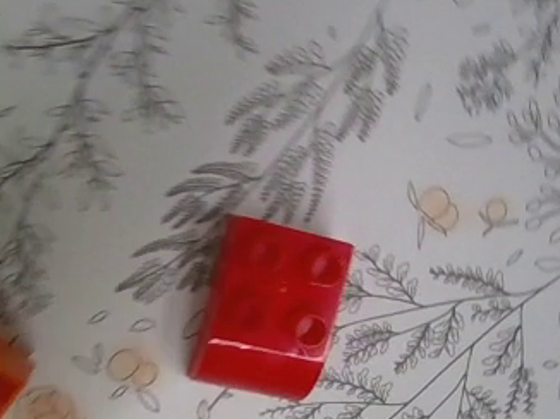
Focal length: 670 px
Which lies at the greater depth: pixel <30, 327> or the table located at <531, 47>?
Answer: the table located at <531, 47>
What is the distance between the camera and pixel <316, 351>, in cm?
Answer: 17.2 cm
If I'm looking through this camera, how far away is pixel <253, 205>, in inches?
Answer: 7.4 in
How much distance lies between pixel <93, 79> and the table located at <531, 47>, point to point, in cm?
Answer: 12.8 cm
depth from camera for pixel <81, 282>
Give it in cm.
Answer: 17.7 cm
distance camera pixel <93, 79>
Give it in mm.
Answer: 176 mm
